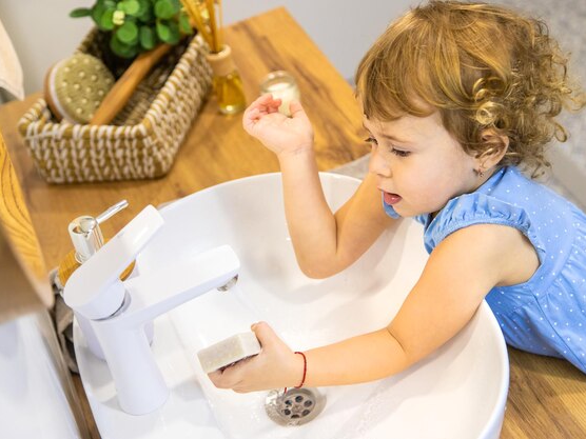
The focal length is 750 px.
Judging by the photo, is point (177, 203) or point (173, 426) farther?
point (177, 203)

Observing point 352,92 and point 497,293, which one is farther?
point 352,92

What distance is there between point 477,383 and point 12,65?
77cm

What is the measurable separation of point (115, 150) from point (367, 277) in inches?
19.0

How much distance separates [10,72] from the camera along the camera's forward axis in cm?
106

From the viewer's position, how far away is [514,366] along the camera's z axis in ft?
3.07

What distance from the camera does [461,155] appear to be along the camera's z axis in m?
0.87

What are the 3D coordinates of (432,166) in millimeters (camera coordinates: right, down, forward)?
(162, -61, 866)

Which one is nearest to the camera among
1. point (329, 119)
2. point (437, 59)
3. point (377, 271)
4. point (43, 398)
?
point (43, 398)

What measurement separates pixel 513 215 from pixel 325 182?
0.95ft

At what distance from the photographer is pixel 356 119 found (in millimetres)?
1342

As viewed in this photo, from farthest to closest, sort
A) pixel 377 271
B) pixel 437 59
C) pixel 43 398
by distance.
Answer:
pixel 377 271 > pixel 437 59 > pixel 43 398

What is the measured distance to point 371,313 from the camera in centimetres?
98

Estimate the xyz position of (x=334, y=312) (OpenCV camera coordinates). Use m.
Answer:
(0.06, 0.13, 1.01)

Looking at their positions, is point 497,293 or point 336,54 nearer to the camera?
point 497,293

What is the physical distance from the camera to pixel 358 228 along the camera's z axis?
998 mm

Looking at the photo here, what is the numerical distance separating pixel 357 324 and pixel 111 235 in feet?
1.37

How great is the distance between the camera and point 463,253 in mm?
835

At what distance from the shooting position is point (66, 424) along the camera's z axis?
29.6 inches

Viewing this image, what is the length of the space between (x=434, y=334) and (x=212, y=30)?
71 cm

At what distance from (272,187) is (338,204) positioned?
3.9 inches

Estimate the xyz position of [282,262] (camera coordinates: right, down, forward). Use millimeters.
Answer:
(-14, 62, 1068)

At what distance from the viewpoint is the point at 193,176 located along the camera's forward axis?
1274mm
